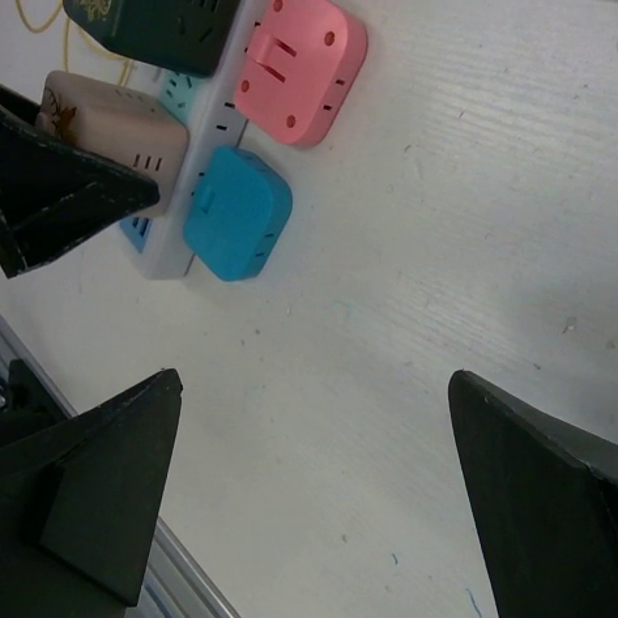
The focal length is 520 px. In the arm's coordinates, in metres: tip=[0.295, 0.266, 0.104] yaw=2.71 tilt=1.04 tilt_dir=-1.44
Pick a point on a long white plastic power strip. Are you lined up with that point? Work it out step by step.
Long white plastic power strip: at (153, 242)
Spot straight below the gripper: (461, 355)
Error right in the image ~ -0.187 m
Error up in the image ~ 0.058 m
Image right, in the arm's axes = (cos(yaw), sin(yaw)) = (cos(2.71), sin(2.71)) = (-0.908, 0.418)
Image up, in the arm's axes = (-sin(yaw), cos(yaw)) = (-0.418, -0.908)
Move = error right * image right + error up * image up = -0.187 * (-0.908, 0.418) + 0.058 * (-0.418, -0.908) = (0.146, -0.131) m
Target = tip + move = (0.295, 0.266) + (0.146, -0.131) = (0.441, 0.135) m
Length of the move = sqrt(0.146**2 + (-0.131)**2) = 0.196 m
Lined up (within 0.02 m)? 0.196 >= 0.02, so no
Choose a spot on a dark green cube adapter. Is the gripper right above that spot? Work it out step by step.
Dark green cube adapter: at (179, 35)
Spot straight below the gripper: (461, 355)
Error right in the image ~ -0.105 m
Error up in the image ~ 0.143 m
Image right, in the arm's axes = (cos(yaw), sin(yaw)) = (cos(2.71), sin(2.71)) = (-0.908, 0.418)
Image up, in the arm's axes = (-sin(yaw), cos(yaw)) = (-0.418, -0.908)
Move = error right * image right + error up * image up = -0.105 * (-0.908, 0.418) + 0.143 * (-0.418, -0.908) = (0.036, -0.174) m
Target = tip + move = (0.295, 0.266) + (0.036, -0.174) = (0.331, 0.092) m
Length of the move = sqrt(0.036**2 + (-0.174)**2) = 0.178 m
Lined up (within 0.02 m)? 0.178 >= 0.02, so no
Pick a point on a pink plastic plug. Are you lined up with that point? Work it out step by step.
Pink plastic plug: at (306, 51)
Spot straight below the gripper: (461, 355)
Error right in the image ~ -0.067 m
Error up in the image ~ 0.138 m
Image right, in the arm's axes = (cos(yaw), sin(yaw)) = (cos(2.71), sin(2.71)) = (-0.908, 0.418)
Image up, in the arm's axes = (-sin(yaw), cos(yaw)) = (-0.418, -0.908)
Move = error right * image right + error up * image up = -0.067 * (-0.908, 0.418) + 0.138 * (-0.418, -0.908) = (0.003, -0.153) m
Target = tip + move = (0.295, 0.266) + (0.003, -0.153) = (0.298, 0.113) m
Length of the move = sqrt(0.003**2 + (-0.153)**2) = 0.153 m
Lined up (within 0.02 m)? 0.153 >= 0.02, so no
